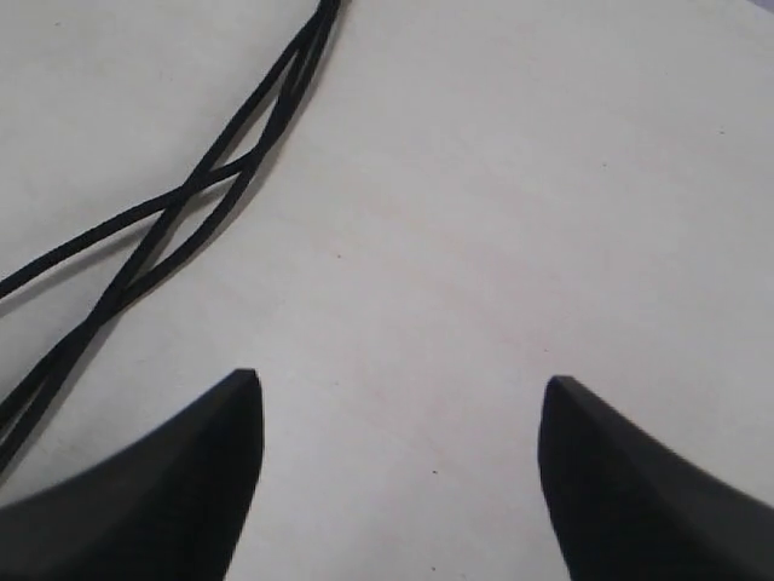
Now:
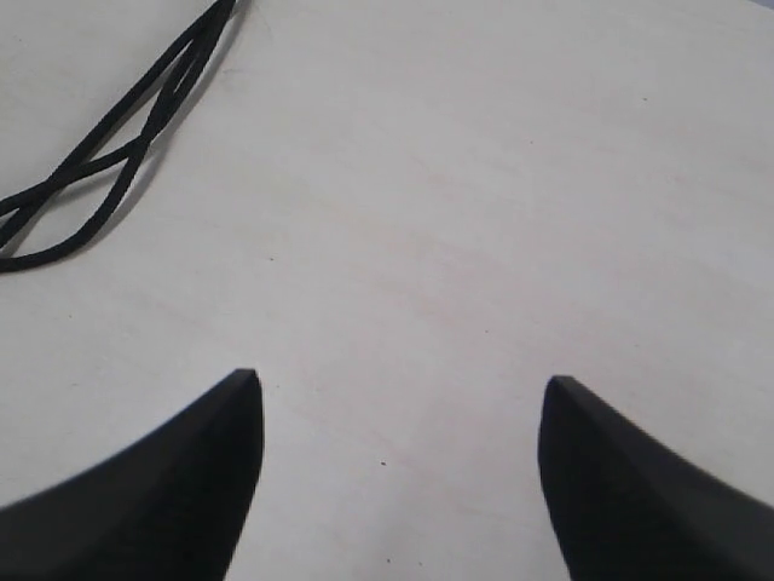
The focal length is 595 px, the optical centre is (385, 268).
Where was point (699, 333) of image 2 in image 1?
[756, 374]
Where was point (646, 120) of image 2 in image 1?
[715, 153]
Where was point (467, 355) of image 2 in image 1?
[522, 372]
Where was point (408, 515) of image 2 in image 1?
[455, 525]
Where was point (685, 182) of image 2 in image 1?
[750, 219]
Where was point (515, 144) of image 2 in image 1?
[582, 166]
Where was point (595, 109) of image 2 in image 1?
[665, 138]
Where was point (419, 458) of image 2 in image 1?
[469, 470]
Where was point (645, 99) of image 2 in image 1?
[715, 132]
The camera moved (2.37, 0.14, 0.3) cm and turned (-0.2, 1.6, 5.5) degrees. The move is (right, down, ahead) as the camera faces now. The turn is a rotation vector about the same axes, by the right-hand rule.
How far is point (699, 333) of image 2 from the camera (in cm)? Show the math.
Same point in image 1: (756, 374)
Lens distortion: small
With the camera's turn undone = (756, 374) rotated by (0.2, -1.6, -5.5) degrees = (741, 335)
Shift in x = 741 - 699 = 42 px
Pixels from centre = 741 - 385 = 356 px
Depth = (focal length × move right - pixels from centre × move ahead) / shift = (595 × 2.37 - 356 × 0.3) / 42 = (1410.15 - 106.8) / 42 = 1303.35 / 42 = 31.0 cm
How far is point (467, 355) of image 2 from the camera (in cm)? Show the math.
Same point in image 1: (522, 372)
Lens distortion: small
With the camera's turn undone = (522, 372) rotated by (0.2, -1.6, -5.5) degrees = (514, 357)
Shift in x = 514 - 467 = 47 px
Pixels from centre = 514 - 385 = 129 px
Depth = (focal length × move right - pixels from centre × move ahead) / shift = (595 × 2.37 - 129 × 0.3) / 47 = (1410.15 - 38.7) / 47 = 1371.45 / 47 = 29.2 cm
